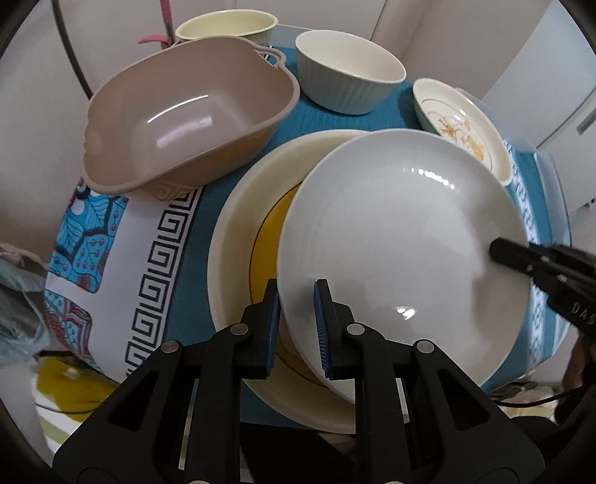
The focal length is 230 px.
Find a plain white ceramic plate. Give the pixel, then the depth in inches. <402, 238>, 6 in
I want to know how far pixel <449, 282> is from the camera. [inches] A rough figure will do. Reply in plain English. 6 in, roughly.
